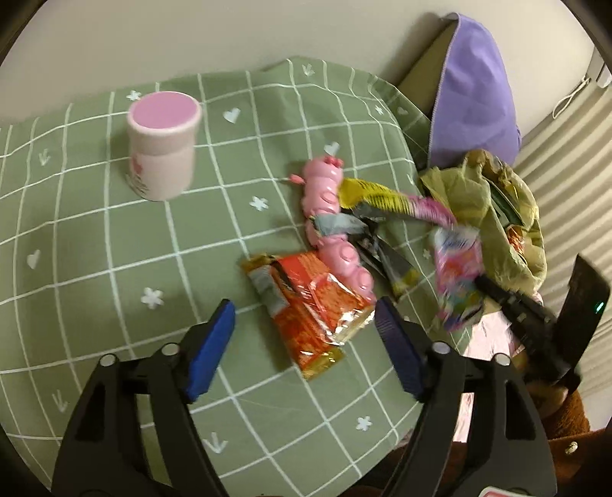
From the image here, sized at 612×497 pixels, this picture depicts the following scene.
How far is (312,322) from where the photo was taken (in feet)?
0.443

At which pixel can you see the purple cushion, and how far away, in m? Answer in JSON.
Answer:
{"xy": [474, 91], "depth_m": 0.237}

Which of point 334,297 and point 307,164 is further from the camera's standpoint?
point 307,164

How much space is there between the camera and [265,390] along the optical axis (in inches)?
4.86

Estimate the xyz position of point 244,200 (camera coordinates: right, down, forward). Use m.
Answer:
(-0.047, -0.035, 0.178)

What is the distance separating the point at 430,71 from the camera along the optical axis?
24.3 cm

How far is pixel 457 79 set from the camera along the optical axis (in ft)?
0.745

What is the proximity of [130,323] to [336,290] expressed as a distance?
133 millimetres

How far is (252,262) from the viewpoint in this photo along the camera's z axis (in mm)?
157

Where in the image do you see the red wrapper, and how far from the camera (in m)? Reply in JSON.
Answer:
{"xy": [311, 306], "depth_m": 0.139}

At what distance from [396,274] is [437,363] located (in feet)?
0.455

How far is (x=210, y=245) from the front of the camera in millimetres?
151

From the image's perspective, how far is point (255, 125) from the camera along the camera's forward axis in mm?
198

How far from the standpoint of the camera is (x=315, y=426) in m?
0.122

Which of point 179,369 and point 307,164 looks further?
point 307,164

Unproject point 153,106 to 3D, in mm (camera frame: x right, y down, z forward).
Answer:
(-91, -83, 102)

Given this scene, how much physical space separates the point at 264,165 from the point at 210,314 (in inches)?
5.34

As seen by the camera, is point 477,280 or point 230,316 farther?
point 477,280

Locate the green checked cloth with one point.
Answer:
[95, 247]

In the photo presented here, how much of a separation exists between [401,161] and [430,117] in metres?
0.139
